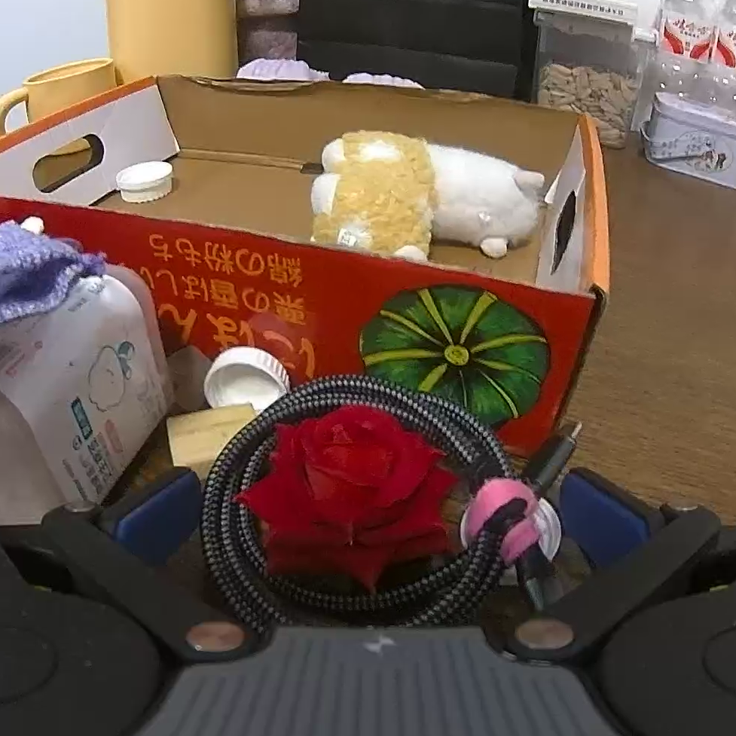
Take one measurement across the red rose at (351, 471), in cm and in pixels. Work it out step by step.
Real size ≈ 3.8 cm
Edge pixels: (333, 574), (364, 405)
Size in the image = √((364 − 333)² + (574 − 405)²) = 172 px
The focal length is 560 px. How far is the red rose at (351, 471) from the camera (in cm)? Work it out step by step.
Depth = focal length × real size ÷ size in the image = 560 × 3.8 ÷ 172 = 12.4 cm
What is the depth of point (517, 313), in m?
0.155
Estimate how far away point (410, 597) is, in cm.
11.3
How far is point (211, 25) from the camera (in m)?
0.482
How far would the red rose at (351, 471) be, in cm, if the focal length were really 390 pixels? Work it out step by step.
Depth = focal length × real size ÷ size in the image = 390 × 3.8 ÷ 172 = 8.6 cm
